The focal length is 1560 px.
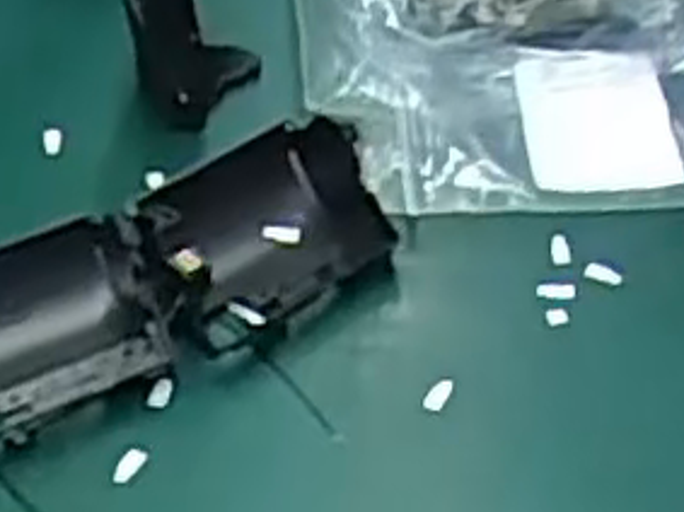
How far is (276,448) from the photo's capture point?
0.432m

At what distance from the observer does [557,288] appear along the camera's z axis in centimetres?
47.5

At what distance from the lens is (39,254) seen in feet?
1.520

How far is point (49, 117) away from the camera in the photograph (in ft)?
1.743

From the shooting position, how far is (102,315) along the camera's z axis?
0.470 metres

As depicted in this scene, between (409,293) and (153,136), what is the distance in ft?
0.378

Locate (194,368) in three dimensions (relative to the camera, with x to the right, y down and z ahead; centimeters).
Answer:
(-4.2, 3.2, 45.0)

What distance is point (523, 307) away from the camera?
18.53 inches

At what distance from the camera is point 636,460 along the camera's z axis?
0.428m

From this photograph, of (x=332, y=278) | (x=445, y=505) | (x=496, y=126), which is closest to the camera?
(x=445, y=505)

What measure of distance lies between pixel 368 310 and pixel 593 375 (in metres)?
0.070

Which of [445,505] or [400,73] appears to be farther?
[400,73]

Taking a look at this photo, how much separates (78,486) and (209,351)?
55mm

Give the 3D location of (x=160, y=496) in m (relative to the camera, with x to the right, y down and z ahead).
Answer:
(-0.048, 0.064, 0.421)

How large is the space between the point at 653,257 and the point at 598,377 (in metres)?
0.055

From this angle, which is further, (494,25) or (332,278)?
(494,25)

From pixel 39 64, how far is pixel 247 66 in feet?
0.254

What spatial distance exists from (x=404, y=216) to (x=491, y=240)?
0.094 feet

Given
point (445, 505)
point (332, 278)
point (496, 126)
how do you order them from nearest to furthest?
point (445, 505), point (332, 278), point (496, 126)

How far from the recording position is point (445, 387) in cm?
44.5

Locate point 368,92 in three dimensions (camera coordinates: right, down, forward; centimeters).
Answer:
(0.9, -5.4, 51.4)

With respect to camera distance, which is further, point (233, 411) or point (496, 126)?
point (496, 126)

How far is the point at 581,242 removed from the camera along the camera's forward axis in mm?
485
